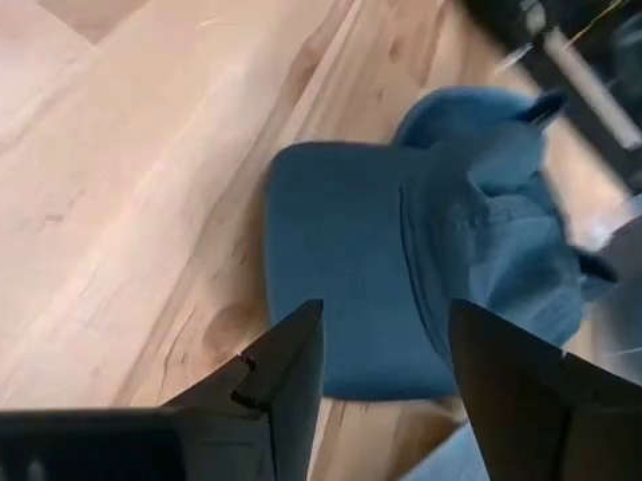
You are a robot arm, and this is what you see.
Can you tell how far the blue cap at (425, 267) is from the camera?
~21.7 cm.
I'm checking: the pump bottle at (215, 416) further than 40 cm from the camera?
There isn't a pump bottle in this view.
